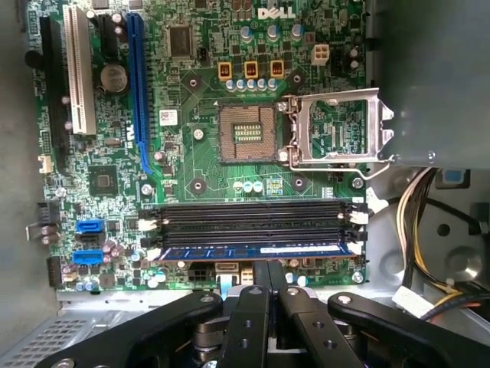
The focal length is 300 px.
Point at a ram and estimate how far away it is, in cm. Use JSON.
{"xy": [256, 250], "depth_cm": 21.3}
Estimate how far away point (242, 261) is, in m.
0.20
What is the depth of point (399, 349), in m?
0.09
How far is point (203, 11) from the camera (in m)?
0.21
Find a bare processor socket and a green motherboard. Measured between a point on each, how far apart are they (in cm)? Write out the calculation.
Bare processor socket: pixel (245, 133), depth ≈ 22.1 cm
Green motherboard: pixel (192, 161), depth ≈ 22.4 cm
Difference across the image ≈ 4.4 cm
Depth difference = 22.4 - 22.1 = 0.3 cm
Total distance = √(difference across the image² + depth difference²) = √(4.4² + 0.3²) = 4.4 cm
